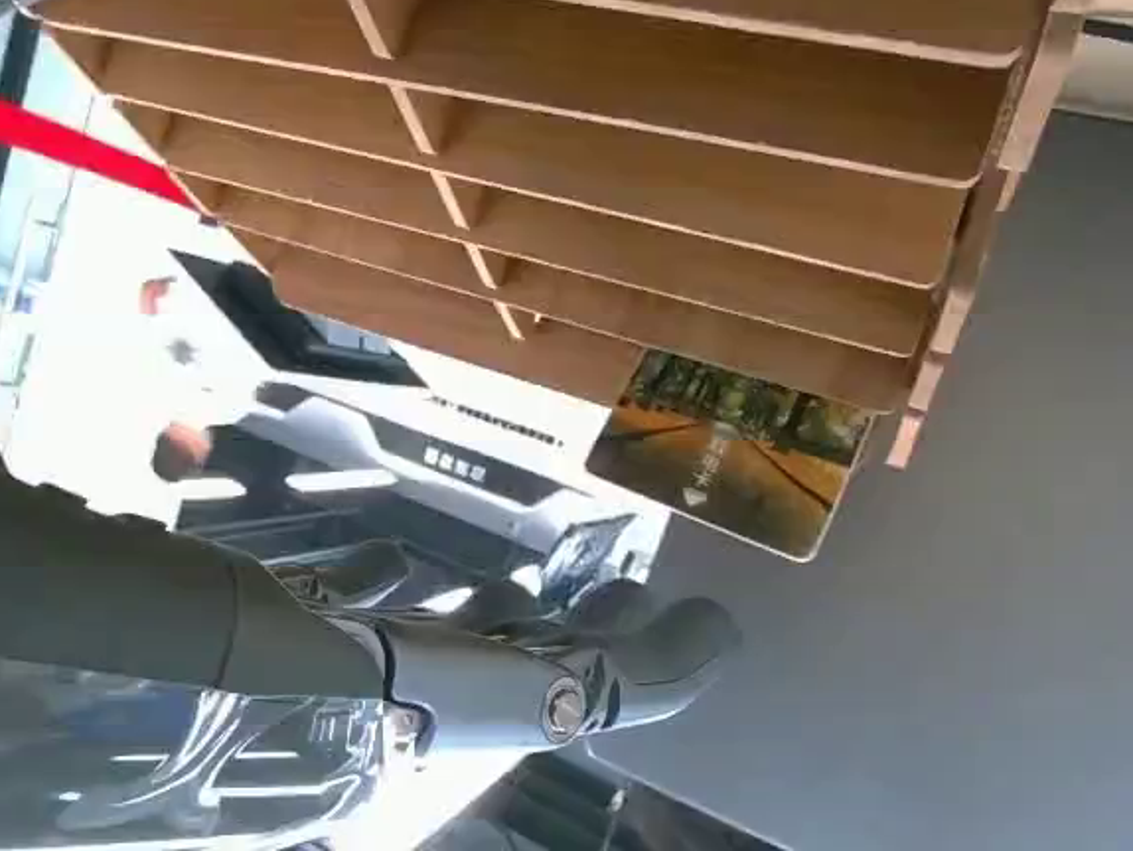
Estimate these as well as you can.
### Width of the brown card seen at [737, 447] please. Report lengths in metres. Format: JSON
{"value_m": 0.035}

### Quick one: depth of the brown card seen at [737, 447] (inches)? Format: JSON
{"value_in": 7.5}

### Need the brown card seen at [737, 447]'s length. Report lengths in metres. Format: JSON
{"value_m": 0.053}

